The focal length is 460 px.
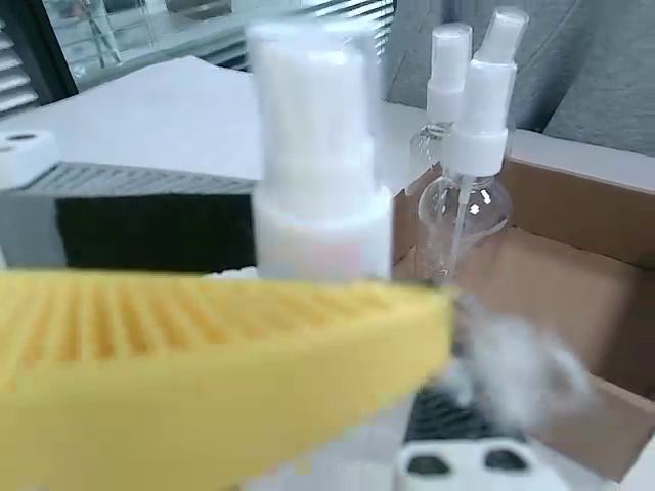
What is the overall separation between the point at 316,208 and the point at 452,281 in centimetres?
15.2

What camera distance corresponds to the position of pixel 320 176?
0.216ft

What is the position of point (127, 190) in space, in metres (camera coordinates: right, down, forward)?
(-0.039, -0.010, 0.087)

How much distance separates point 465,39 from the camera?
0.207 metres

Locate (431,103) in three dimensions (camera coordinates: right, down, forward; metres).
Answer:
(0.045, -0.068, 0.220)

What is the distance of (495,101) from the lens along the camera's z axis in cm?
16.5

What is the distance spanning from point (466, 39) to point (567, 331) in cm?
16.3

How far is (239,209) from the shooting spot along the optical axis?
0.293 feet

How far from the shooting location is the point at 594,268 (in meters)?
0.293

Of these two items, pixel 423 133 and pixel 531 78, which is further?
pixel 531 78

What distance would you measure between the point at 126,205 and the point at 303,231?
38mm

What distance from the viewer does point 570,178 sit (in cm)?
28.1

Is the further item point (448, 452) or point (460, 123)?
point (460, 123)

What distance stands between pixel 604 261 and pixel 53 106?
660mm

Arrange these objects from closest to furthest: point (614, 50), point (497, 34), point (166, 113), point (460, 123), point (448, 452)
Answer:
1. point (448, 452)
2. point (460, 123)
3. point (497, 34)
4. point (614, 50)
5. point (166, 113)

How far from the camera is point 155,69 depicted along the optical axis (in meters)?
0.719

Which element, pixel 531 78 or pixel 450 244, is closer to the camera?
pixel 450 244

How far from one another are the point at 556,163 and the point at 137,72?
2.032ft

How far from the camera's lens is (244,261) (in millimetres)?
92

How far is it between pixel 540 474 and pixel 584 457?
0.149 metres

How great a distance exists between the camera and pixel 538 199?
0.302 m

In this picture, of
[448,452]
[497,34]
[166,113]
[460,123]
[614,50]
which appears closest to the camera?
[448,452]

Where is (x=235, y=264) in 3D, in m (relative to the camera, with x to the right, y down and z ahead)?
(-0.020, 0.004, 0.092)
